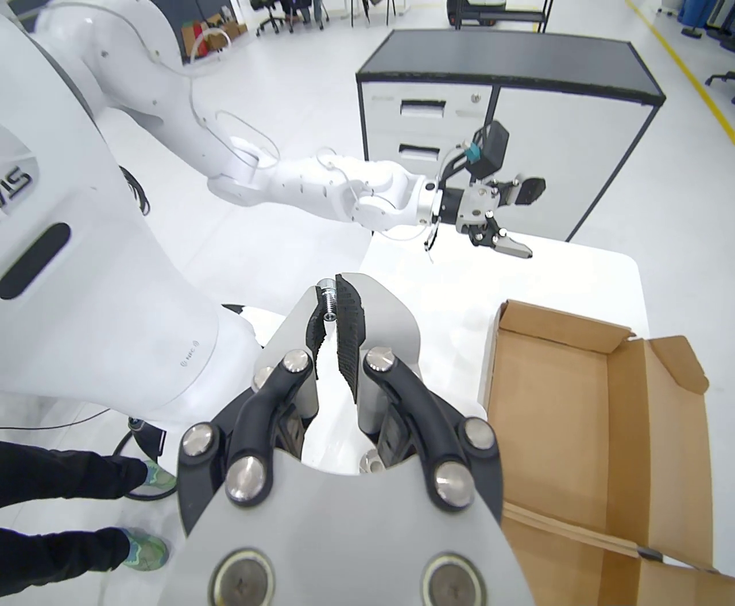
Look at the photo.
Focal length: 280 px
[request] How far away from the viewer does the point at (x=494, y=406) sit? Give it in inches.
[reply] 18.1 in
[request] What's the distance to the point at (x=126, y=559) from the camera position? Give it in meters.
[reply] 0.853 m
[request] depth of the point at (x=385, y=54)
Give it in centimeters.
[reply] 80.0 cm
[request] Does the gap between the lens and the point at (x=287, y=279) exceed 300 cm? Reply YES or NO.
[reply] NO
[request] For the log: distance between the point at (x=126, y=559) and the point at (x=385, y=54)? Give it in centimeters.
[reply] 183.1 cm
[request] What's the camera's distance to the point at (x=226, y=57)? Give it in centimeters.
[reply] 329.6 cm
